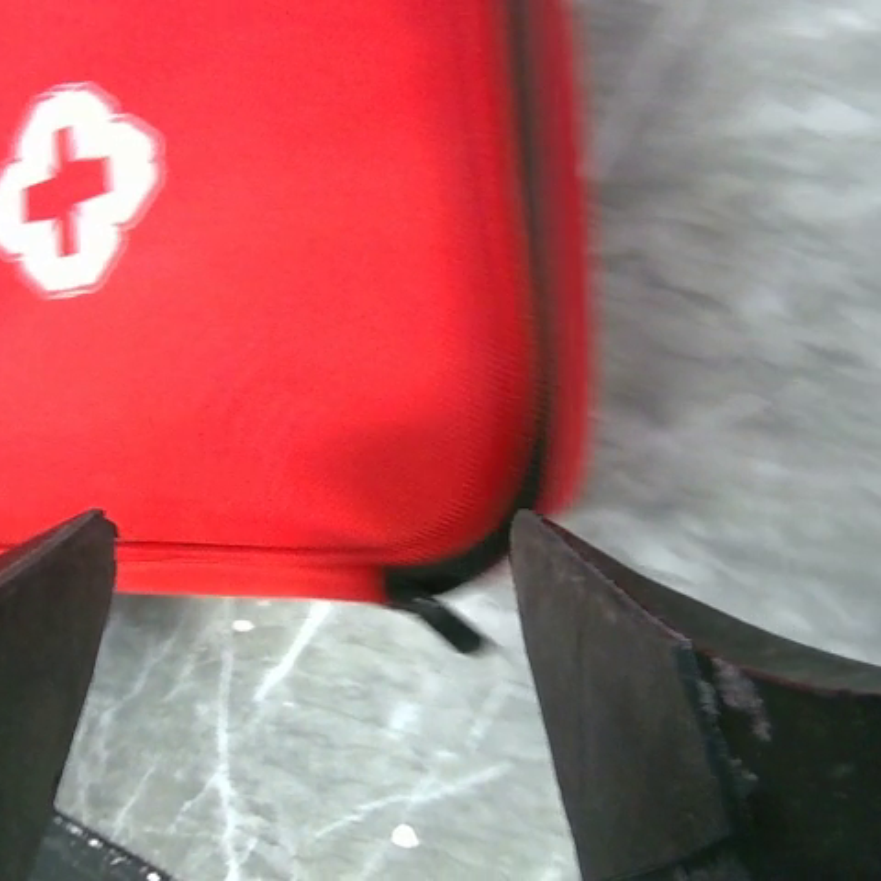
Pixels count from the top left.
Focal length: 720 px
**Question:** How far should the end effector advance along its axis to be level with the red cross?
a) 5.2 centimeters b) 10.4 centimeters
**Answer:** b) 10.4 centimeters

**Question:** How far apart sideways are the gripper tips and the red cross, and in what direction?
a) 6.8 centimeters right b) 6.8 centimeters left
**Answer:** b) 6.8 centimeters left

